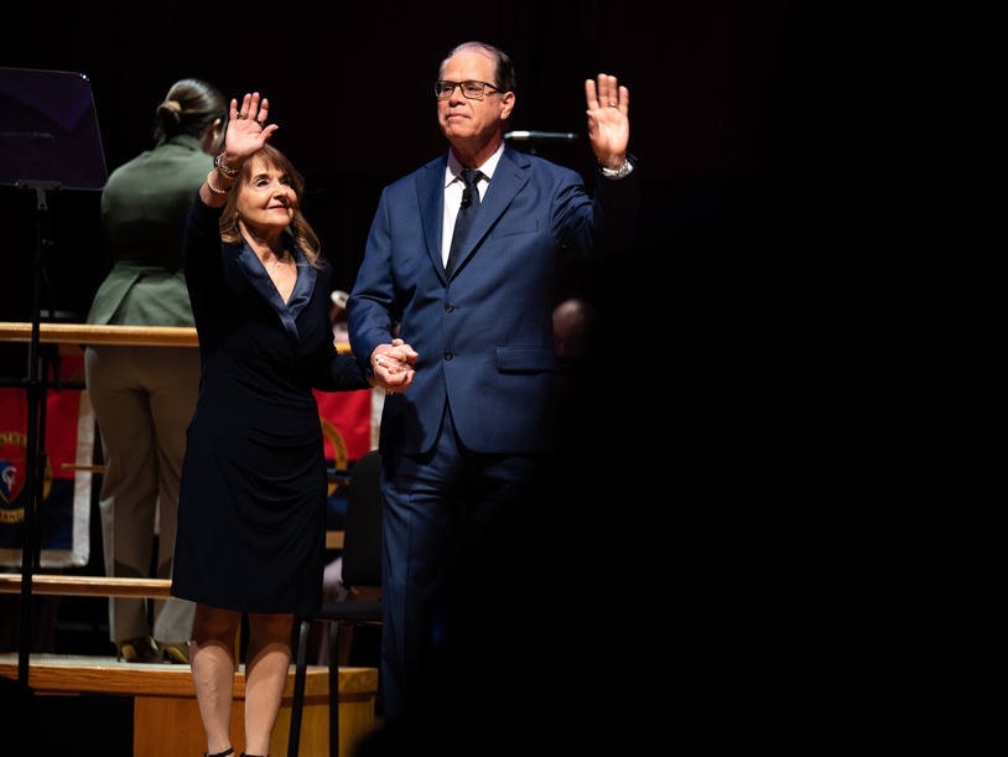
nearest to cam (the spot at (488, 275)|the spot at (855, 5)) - The spot at (855, 5).
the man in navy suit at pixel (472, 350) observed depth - 4.94 m.
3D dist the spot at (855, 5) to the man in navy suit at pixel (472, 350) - 2.48 m.
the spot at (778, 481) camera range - 2.60 m.
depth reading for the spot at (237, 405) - 5.34 m.
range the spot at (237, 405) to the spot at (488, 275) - 0.83 m.
